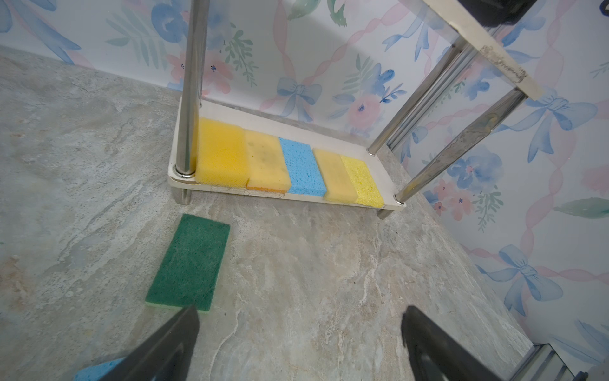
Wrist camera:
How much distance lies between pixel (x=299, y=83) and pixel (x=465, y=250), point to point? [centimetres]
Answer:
around 73.8 cm
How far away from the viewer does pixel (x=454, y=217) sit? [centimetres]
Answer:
around 74.0 cm
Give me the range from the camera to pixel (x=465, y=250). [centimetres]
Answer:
around 70.9 cm
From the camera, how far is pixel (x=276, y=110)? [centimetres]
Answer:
around 66.1 cm
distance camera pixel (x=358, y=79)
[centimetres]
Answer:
around 67.1 cm
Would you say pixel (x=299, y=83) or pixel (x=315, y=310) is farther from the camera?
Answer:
pixel (x=299, y=83)
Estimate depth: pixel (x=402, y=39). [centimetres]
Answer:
around 62.2 cm
